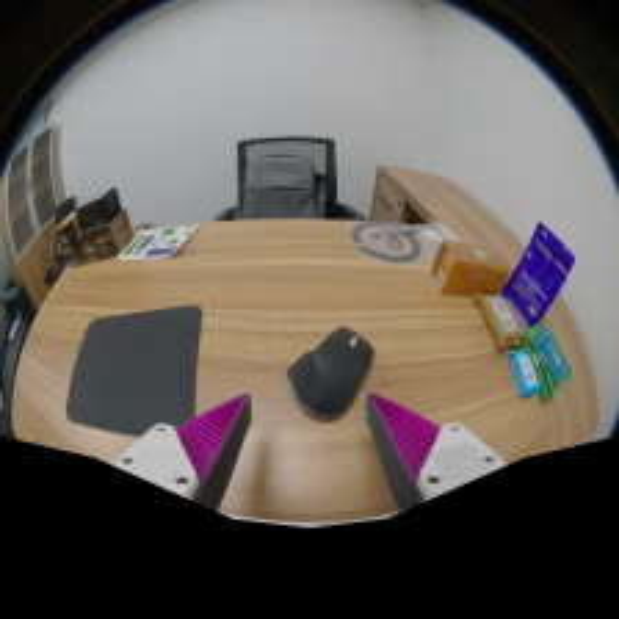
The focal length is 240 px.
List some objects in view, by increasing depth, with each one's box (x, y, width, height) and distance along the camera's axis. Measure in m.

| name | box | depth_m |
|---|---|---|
| black computer mouse | [287, 326, 86, 94] | 0.235 |
| black mouse pad | [66, 307, 136, 130] | 0.260 |
| brown cardboard box | [431, 240, 80, 56] | 0.352 |
| white printed booklet | [116, 224, 83, 36] | 0.490 |
| black office chair | [216, 135, 152, 86] | 0.782 |

